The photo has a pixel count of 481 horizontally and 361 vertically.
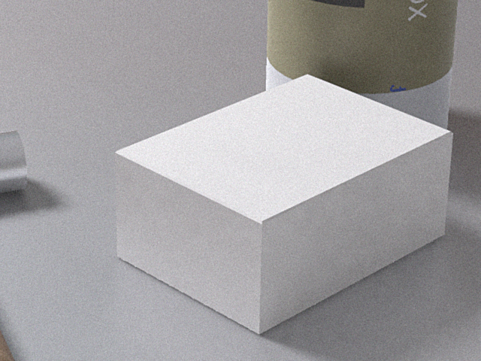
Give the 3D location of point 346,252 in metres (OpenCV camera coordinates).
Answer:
(0.042, 0.029, 0.642)

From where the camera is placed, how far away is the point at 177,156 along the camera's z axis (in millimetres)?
643

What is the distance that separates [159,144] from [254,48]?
0.757 feet

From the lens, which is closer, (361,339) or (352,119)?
(361,339)

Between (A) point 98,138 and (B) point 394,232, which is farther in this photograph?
(A) point 98,138

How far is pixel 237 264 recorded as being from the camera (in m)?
0.614

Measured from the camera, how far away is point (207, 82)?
831 mm

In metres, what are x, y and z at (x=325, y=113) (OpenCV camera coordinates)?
(0.036, -0.028, 0.681)

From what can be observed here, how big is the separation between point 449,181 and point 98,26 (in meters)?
0.253

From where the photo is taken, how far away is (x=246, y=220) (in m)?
0.601

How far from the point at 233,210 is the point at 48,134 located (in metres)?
0.194

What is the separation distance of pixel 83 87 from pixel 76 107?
0.024 meters

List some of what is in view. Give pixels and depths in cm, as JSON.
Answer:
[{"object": "box", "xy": [281, 198], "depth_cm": 61.2}]

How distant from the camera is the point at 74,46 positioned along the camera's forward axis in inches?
34.30

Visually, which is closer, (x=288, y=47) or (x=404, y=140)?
(x=404, y=140)

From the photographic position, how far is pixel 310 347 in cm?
61.2

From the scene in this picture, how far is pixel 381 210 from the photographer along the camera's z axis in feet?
2.131

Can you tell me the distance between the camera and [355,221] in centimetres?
63.9
